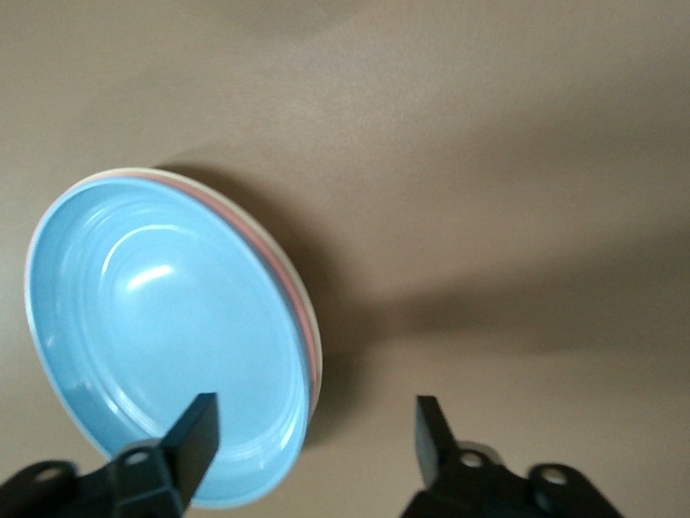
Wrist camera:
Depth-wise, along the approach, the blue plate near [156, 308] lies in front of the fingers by 92 millimetres.
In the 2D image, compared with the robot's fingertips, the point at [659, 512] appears lower.
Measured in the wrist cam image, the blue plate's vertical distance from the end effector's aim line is 21 millimetres up.
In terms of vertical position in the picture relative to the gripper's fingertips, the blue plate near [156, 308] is further up.
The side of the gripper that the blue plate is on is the left.
